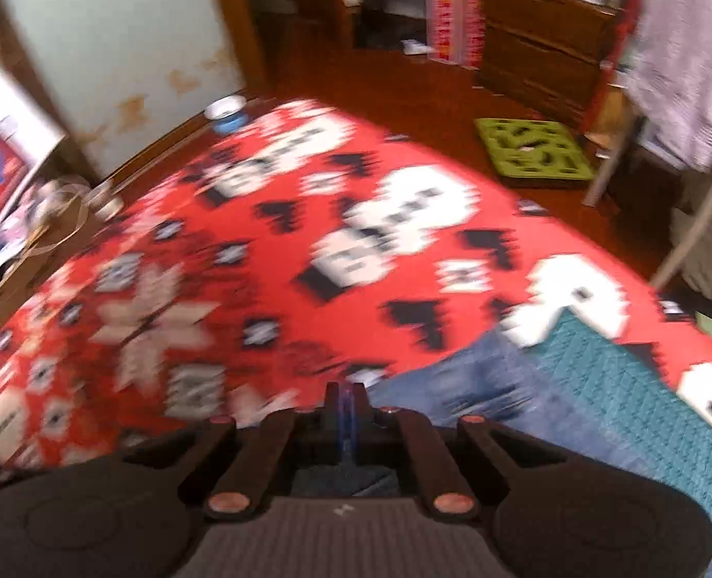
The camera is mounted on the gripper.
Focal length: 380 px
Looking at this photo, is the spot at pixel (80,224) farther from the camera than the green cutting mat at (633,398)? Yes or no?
yes
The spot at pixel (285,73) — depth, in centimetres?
155.0 cm, roughly.
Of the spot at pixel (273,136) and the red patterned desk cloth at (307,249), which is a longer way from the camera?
The spot at pixel (273,136) is more distant.
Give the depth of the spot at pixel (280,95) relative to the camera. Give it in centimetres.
Maybe 141.3 cm.
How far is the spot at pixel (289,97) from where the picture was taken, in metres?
That's 1.392 m.
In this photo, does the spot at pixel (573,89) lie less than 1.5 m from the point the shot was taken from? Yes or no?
yes
